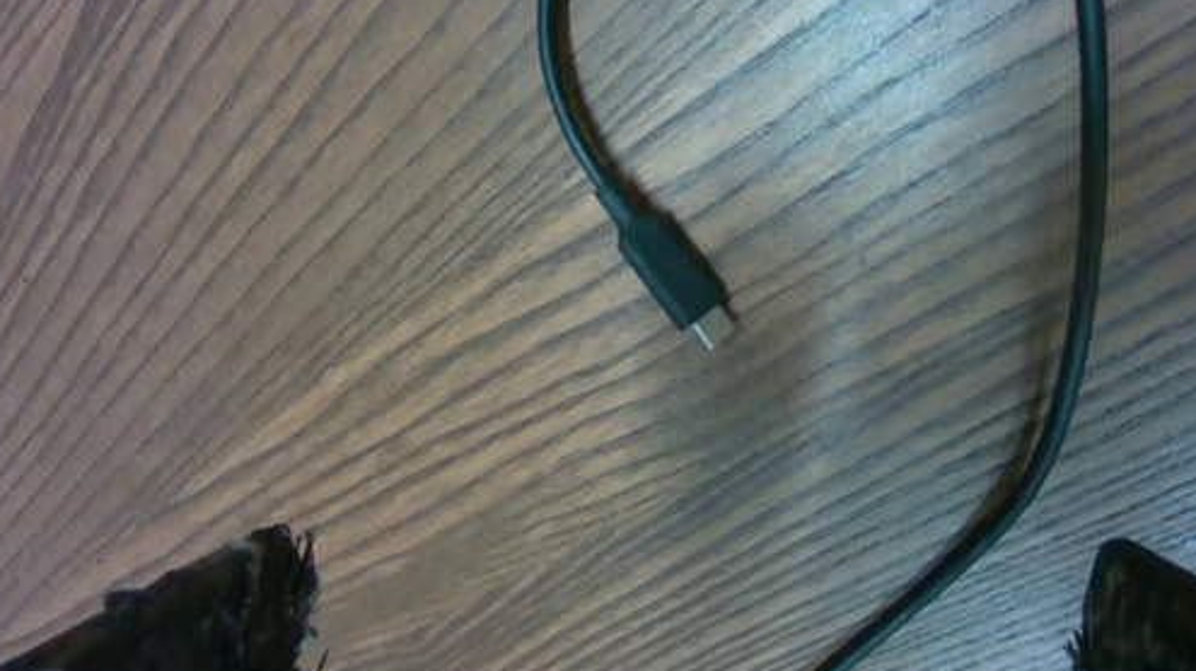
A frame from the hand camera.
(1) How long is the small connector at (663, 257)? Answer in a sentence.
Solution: Lengthwise, the small connector at (663, 257) comes in at around 3.4 cm.
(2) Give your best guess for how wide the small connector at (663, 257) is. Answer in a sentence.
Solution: The small connector at (663, 257) is approximately 1.3 cm in width.
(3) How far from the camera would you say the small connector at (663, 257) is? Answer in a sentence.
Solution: The camera sees the small connector at (663, 257) at a depth of 16.6 cm.
